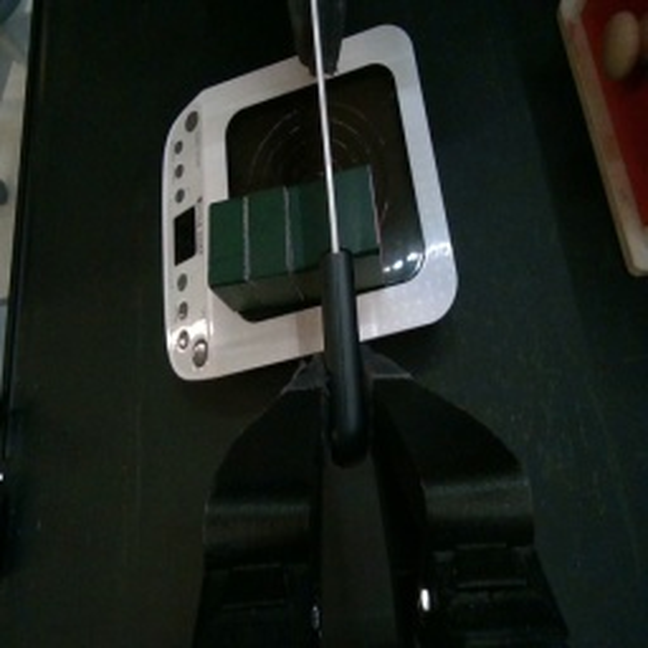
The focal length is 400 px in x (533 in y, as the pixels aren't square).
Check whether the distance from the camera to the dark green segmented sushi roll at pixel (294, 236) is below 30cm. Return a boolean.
true
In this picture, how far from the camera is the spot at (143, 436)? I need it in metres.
0.272m
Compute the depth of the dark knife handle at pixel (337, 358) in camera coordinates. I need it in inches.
5.0in
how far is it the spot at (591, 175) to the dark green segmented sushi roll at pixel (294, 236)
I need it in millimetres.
192mm
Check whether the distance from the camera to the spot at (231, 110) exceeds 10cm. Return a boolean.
true
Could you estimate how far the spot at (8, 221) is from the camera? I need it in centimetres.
34.0cm
